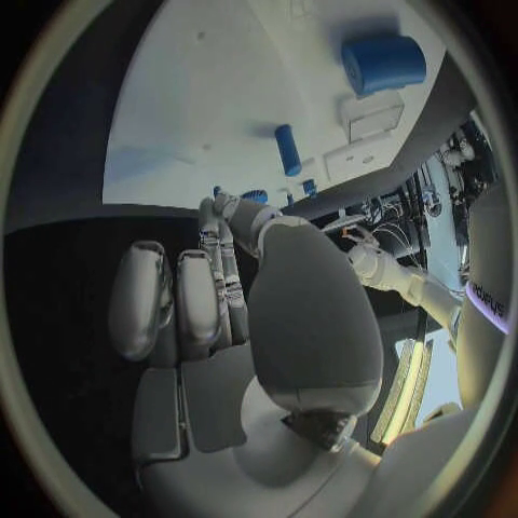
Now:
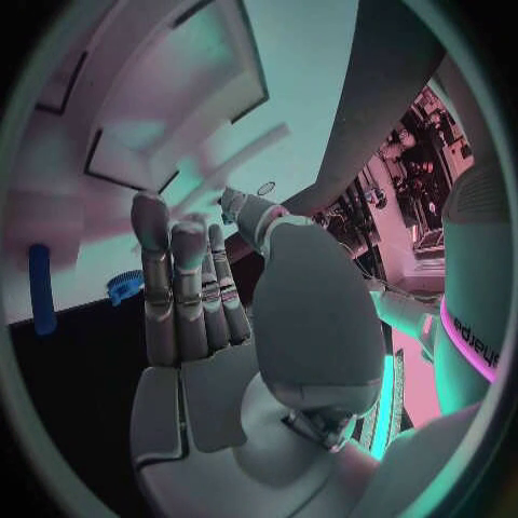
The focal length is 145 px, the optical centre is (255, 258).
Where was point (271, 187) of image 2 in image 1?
[369, 159]
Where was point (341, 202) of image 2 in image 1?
[400, 194]
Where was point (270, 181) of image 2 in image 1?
[370, 155]
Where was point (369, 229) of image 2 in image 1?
[422, 223]
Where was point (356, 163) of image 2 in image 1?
[417, 158]
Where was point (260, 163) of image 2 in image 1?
[372, 143]
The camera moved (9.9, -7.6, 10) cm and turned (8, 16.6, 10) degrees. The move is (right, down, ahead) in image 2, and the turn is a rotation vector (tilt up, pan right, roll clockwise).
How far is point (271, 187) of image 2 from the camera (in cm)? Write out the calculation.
Match in image 1: (369, 159)
Lens distortion: too large to triangulate
Depth ~ 16.2 cm
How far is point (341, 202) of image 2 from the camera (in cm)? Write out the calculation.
Match in image 1: (400, 194)
Lens distortion: too large to triangulate
Depth ~ 58.2 cm
